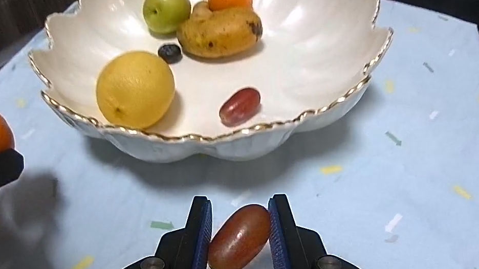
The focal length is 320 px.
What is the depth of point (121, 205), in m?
0.190
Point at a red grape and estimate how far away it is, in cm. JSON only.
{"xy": [238, 239], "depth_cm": 10.6}
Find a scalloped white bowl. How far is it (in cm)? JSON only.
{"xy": [316, 21], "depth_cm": 28.7}
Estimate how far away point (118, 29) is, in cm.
29.9
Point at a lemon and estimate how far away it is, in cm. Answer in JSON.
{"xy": [135, 90], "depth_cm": 18.9}
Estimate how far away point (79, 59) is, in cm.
25.0
